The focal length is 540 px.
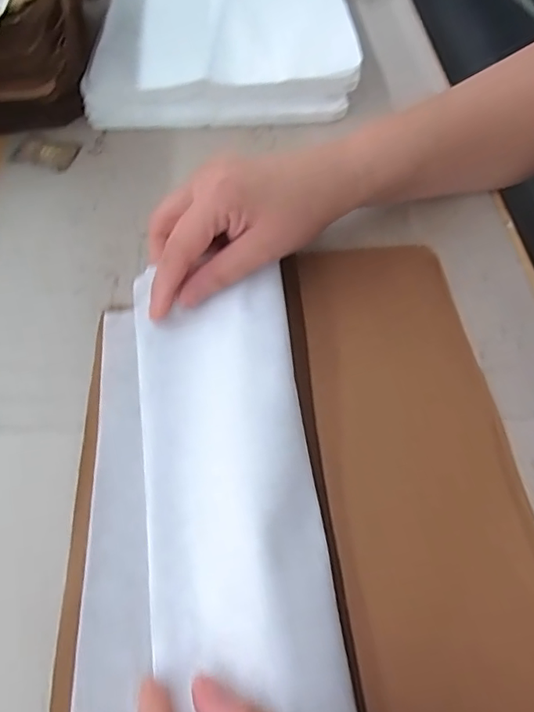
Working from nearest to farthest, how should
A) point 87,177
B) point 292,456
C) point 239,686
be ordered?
point 239,686
point 292,456
point 87,177

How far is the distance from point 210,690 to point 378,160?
26.7 centimetres

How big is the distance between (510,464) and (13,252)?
318 millimetres

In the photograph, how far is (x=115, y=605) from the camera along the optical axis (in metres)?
0.269

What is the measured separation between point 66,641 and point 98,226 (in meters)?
0.238

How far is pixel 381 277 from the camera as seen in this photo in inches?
14.04

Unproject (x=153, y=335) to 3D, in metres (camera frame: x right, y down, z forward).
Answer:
(-0.067, -0.013, 0.319)

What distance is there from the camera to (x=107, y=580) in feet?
0.893

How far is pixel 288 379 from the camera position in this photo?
0.303 metres

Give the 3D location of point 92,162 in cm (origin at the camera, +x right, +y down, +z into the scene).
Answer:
(-13.6, -15.0, 39.2)

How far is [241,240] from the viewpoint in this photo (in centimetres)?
30.3

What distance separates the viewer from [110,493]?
286 millimetres

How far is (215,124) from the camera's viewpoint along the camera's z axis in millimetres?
411

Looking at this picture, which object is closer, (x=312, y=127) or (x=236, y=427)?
(x=236, y=427)

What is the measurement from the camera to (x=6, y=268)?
338mm

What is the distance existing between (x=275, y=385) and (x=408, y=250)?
138 mm

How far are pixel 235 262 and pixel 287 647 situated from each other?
0.179 meters

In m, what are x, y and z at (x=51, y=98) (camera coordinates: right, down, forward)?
(-0.168, -0.200, 0.378)

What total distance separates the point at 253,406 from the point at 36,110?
0.289m

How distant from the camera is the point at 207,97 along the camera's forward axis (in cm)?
38.9

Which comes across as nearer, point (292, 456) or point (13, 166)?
point (292, 456)

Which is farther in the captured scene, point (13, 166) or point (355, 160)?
point (13, 166)

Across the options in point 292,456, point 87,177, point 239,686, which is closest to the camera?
point 239,686
